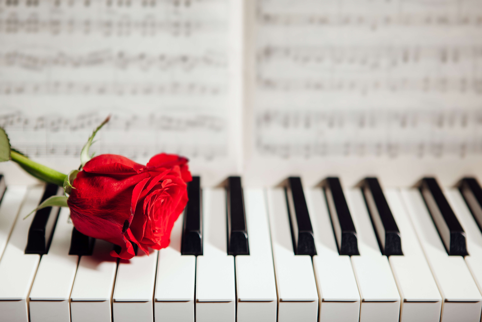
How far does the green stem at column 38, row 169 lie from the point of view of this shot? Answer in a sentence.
The distance from the camera to the green stem at column 38, row 169 is 34.6 cm.

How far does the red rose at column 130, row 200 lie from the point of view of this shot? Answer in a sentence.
The distance from the camera to the red rose at column 130, row 200 is 32.4 cm.

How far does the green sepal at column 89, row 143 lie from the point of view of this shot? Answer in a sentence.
The distance from the camera to the green sepal at column 89, row 143 is 34.5 cm.

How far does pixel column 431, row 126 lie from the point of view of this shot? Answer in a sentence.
The distance from the camera to pixel column 431, row 126 is 41.8 cm.

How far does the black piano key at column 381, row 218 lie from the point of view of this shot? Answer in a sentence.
The distance from the camera to the black piano key at column 381, row 218 is 38.4 cm.

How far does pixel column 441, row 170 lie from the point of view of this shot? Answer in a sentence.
The distance from the camera to pixel column 441, row 170 is 42.8 cm.

